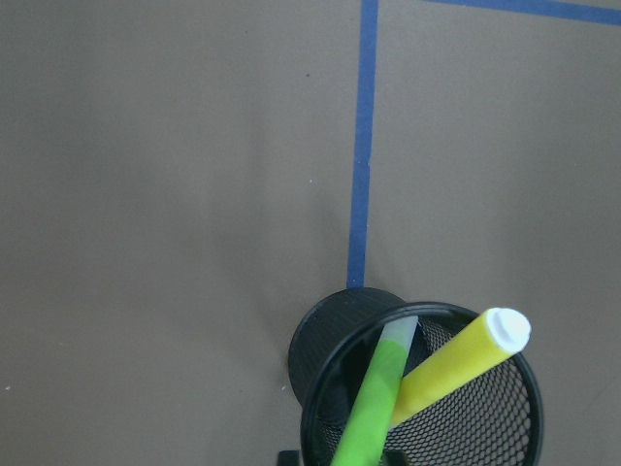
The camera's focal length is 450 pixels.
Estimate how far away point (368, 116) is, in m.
0.258
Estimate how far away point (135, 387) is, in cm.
23.9
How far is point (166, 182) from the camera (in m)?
0.243
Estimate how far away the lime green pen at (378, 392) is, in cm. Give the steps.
True size ≈ 1.5 cm
Opposite edges: (361, 386), (396, 400)
Apparent size = √((396 − 361)² + (400 − 386)²) = 38 px
Distance from the camera = focal length × true size ÷ apparent size = 450 × 1.5 ÷ 38 = 17.8 cm
